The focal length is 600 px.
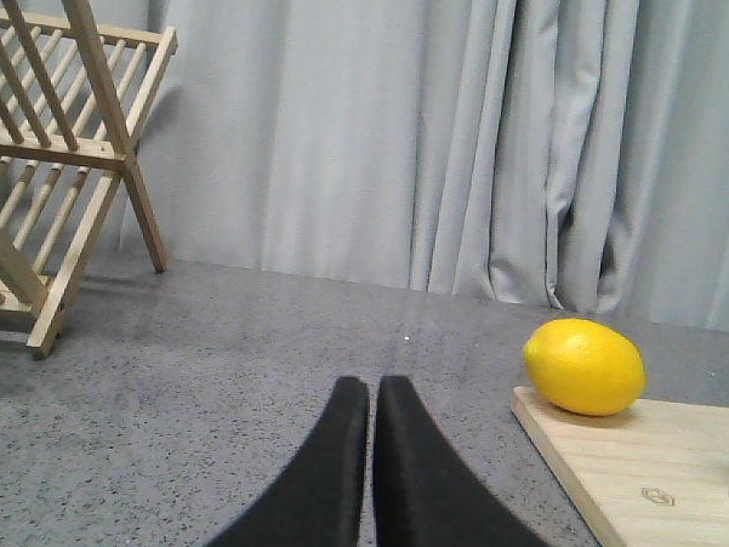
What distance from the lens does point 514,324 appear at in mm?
693

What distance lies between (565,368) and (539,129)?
410 mm

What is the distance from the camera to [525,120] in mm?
728

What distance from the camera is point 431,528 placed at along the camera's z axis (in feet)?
0.23

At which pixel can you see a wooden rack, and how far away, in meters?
[58,163], 0.524 meters

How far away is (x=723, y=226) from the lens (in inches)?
30.96

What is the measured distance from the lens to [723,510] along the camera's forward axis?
1.080 ft

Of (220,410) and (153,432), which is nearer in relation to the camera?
(153,432)

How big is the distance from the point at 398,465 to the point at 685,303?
2.794 feet

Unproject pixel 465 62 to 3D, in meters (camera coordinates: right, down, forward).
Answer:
(0.122, -0.255, 0.713)

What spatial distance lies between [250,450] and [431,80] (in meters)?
0.55

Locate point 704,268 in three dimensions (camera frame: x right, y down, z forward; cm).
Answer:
(45.6, -0.7, 80.3)

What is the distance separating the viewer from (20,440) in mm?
338

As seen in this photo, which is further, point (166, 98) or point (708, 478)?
point (166, 98)

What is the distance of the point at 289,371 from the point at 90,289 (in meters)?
0.26

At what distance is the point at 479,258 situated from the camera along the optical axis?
77.7 cm

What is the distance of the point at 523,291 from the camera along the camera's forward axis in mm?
797

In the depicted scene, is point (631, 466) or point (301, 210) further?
point (301, 210)
